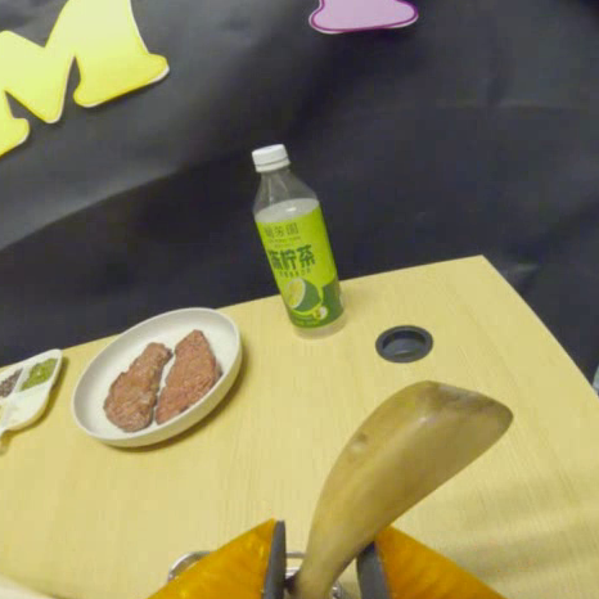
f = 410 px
### If this photo were printed on thin paper, held up to a light and viewed from the back, on which side would the white plate at [158, 375] be: left or right?
right

### Imagine arms parked at each side of the frame. Which arm, left or right, would need to stretch less to reach the small divided dish at [14, 395]?
left

